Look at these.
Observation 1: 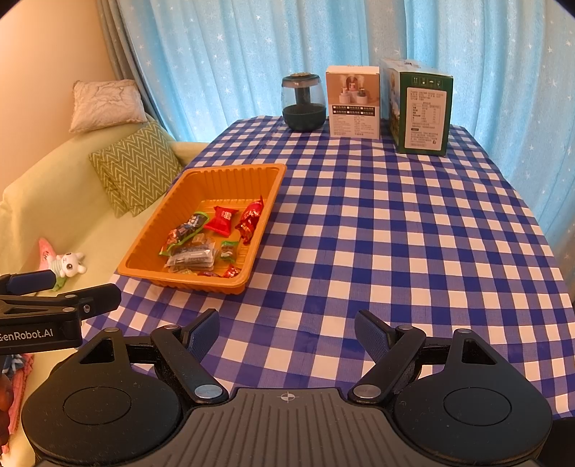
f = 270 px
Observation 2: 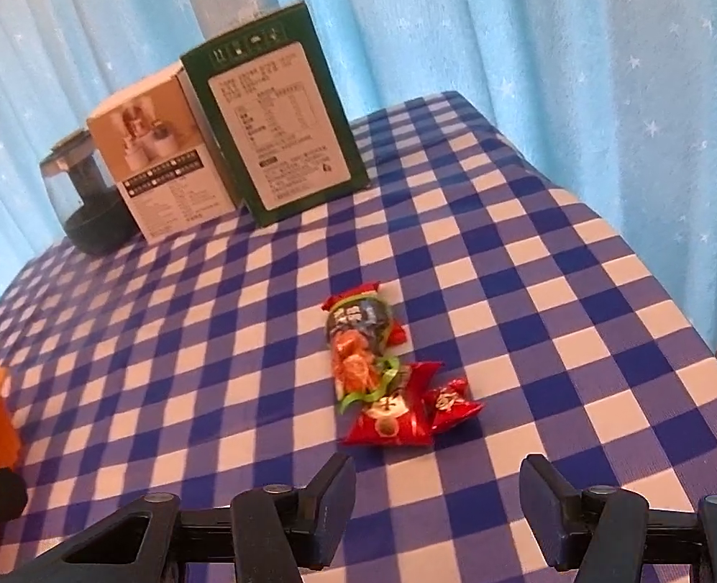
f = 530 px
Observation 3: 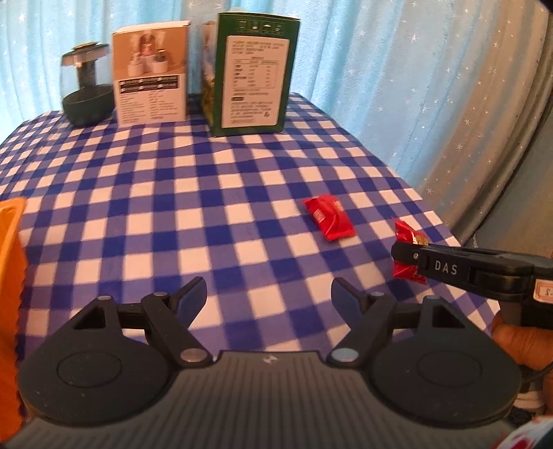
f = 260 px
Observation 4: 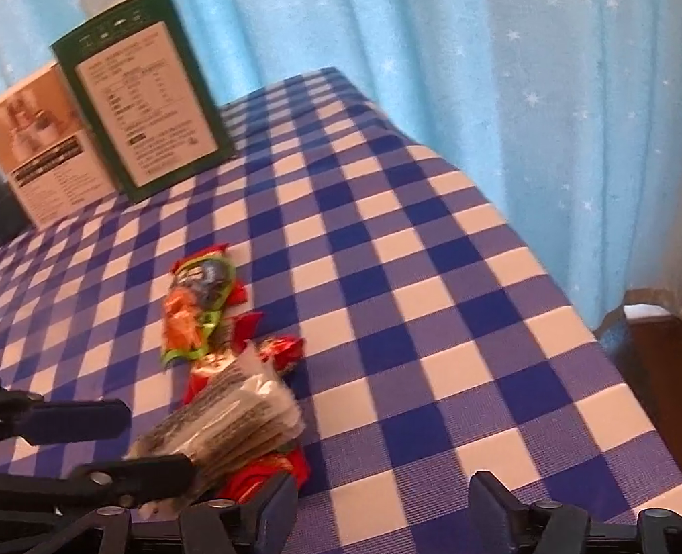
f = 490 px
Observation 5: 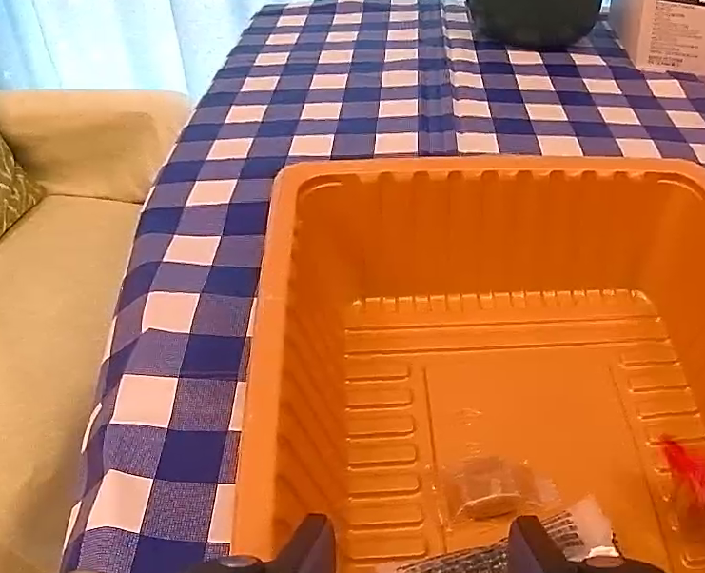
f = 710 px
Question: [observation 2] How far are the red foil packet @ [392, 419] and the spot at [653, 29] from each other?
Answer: 711 mm

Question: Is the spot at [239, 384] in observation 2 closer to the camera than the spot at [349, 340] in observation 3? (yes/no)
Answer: No

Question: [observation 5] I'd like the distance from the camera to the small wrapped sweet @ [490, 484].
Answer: 260 mm

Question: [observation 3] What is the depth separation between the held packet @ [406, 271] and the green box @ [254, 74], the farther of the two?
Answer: 136 mm

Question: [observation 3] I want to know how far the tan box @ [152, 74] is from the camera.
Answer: 365 mm

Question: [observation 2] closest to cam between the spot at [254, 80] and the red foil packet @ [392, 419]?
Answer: The red foil packet @ [392, 419]

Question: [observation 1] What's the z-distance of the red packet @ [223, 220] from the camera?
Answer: 466 mm

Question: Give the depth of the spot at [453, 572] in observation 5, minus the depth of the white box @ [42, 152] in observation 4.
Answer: -313 mm

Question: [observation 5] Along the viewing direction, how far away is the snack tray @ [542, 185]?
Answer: 332 mm

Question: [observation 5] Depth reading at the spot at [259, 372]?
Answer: 242 mm

